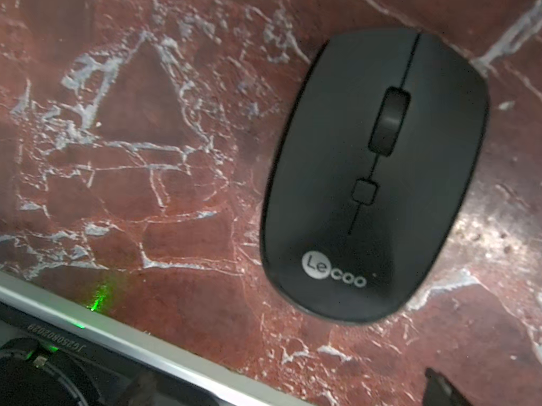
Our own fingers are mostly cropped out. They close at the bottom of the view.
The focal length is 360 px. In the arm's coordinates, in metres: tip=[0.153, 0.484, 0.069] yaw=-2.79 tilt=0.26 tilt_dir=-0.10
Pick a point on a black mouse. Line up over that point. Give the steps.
Black mouse: pixel (383, 137)
Going straight down, the gripper lands at: (310, 321)
Gap right in the picture: about 0.019 m
Gap up in the picture: about 0.059 m
Picture right, in the arm's axes = (cos(yaw), sin(yaw)) = (cos(-2.79), sin(-2.79)) = (-0.939, -0.344)
Picture up, in the arm's axes = (-sin(yaw), cos(yaw)) = (0.344, -0.939)
Move = gap right * picture right + gap up * picture up = 0.019 * (-0.939, -0.344) + 0.059 * (0.344, -0.939) = (0.002, -0.062) m
Goal = tip + move = (0.153, 0.484) + (0.002, -0.062) = (0.155, 0.422) m
Length of the move = sqrt(0.002^2 + (-0.062)^2) = 0.062 m
Lined up already (within 0.02 m)? 0.062 >= 0.02, so no
